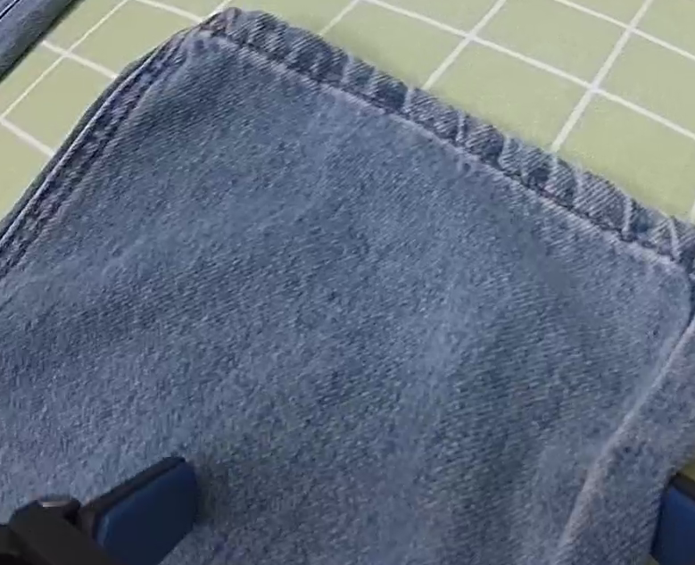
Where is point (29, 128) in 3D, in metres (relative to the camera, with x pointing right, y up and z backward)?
(-0.119, 0.057, -0.223)

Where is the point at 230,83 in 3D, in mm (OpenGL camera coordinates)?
(-38, 63, -202)

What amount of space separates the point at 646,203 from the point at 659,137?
38 millimetres

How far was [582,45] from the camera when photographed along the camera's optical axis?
0.210m

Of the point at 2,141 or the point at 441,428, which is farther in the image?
the point at 2,141

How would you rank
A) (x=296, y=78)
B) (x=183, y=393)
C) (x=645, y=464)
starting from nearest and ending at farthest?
1. (x=645, y=464)
2. (x=183, y=393)
3. (x=296, y=78)

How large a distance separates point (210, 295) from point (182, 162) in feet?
0.164

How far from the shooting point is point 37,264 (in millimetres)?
187

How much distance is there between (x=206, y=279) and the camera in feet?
0.576

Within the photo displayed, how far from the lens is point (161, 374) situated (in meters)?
0.168

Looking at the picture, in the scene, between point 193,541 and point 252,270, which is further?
point 252,270

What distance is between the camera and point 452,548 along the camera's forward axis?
138 mm

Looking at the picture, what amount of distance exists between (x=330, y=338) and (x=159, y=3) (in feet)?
0.551

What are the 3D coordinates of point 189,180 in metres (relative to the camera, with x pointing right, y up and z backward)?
(-0.049, 0.031, -0.198)

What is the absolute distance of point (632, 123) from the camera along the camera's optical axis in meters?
0.192

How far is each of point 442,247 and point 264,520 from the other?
82mm

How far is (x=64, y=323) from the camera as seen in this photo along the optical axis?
17.2 cm

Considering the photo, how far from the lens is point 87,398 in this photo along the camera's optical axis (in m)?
0.168

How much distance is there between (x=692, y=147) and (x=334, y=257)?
0.117 m

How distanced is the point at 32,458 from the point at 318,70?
140 millimetres

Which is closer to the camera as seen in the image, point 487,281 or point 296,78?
point 487,281

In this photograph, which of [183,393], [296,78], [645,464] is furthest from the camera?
[296,78]

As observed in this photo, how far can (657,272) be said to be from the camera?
158 mm
